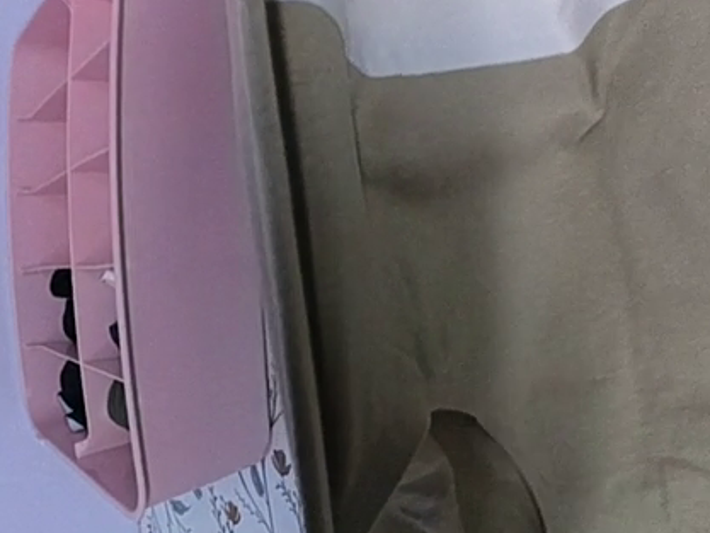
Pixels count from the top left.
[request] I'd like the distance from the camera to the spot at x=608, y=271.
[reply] 168mm
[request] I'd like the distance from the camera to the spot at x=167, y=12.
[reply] 246mm
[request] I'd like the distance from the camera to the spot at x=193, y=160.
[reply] 260mm
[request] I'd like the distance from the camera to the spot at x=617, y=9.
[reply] 159mm
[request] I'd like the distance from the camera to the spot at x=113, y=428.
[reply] 331mm
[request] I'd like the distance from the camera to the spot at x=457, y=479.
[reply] 197mm
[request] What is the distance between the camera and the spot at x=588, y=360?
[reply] 171mm
